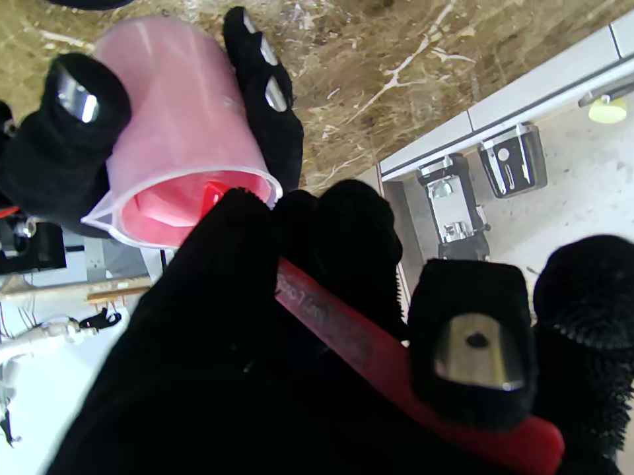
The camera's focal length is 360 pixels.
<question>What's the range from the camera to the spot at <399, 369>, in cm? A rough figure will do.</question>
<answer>Maybe 7 centimetres.</answer>
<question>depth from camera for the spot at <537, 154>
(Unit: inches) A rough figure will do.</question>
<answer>21 inches from the camera.</answer>
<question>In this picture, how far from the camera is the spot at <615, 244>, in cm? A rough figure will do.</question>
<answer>About 6 centimetres from the camera.</answer>
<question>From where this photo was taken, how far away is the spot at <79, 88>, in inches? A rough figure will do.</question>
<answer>Approximately 4 inches.</answer>
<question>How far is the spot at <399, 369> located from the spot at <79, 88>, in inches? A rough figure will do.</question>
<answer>~5 inches</answer>
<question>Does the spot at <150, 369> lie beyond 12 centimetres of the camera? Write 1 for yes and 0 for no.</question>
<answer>0</answer>
